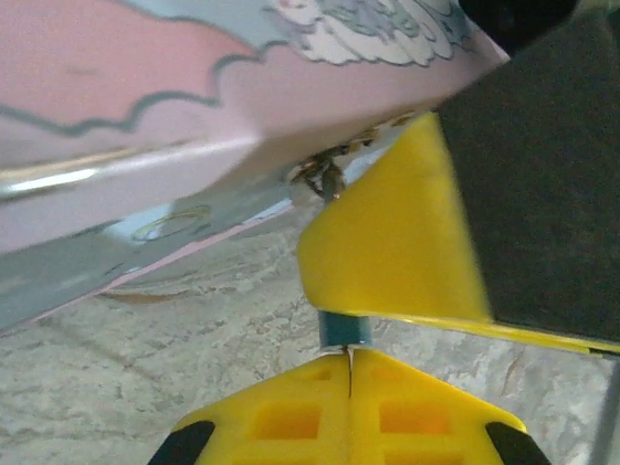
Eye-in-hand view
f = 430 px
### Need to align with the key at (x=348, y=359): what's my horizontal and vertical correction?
0.001 m to the right; 0.009 m up

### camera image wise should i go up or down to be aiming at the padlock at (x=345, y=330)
Up

